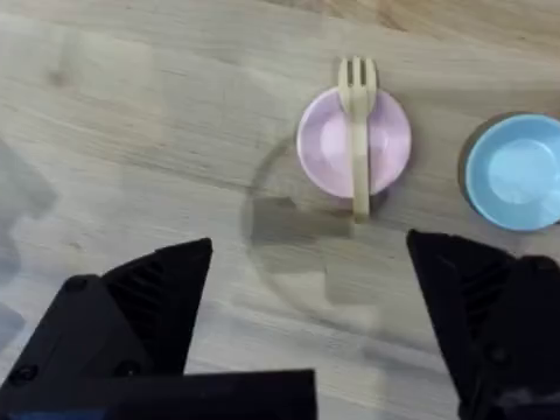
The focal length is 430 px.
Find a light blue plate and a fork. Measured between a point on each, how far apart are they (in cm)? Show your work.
Light blue plate: at (525, 172), depth ~ 29.4 cm
Fork: at (358, 132), depth ~ 29.8 cm
Difference across the image ~ 11.8 cm
Depth difference = 29.8 - 29.4 = 0.4 cm
Distance = sqrt(difference across the image**2 + depth difference**2) = sqrt(11.8**2 + 0.4**2) = 11.8 cm
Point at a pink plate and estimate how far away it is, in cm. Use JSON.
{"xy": [328, 147], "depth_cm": 30.5}
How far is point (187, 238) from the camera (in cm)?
33.3
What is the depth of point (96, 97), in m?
0.322
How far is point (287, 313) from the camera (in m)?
0.335
